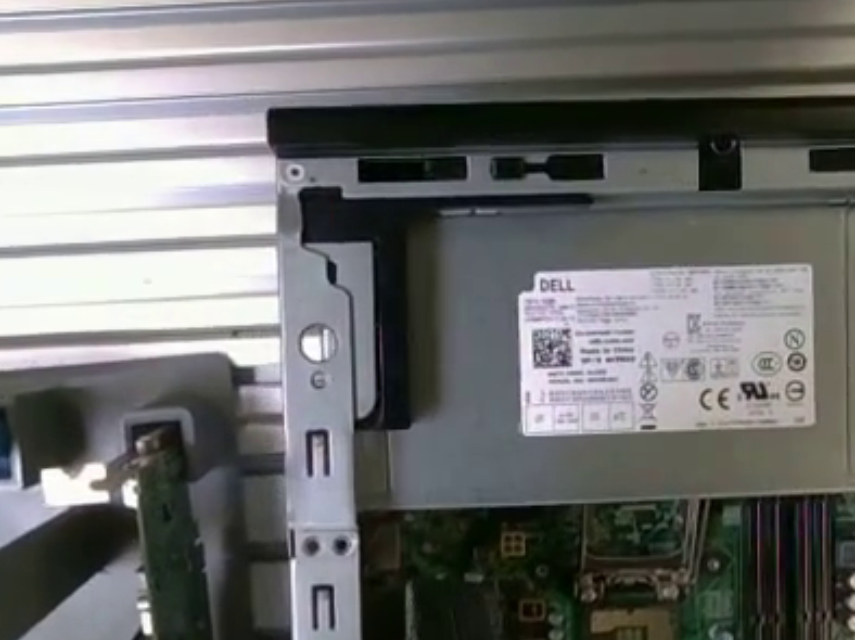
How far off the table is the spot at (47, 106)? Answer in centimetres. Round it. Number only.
0
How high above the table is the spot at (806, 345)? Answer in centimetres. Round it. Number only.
15
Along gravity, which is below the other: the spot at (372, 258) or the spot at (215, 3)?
spot at (215, 3)
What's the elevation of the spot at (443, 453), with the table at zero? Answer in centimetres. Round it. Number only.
15
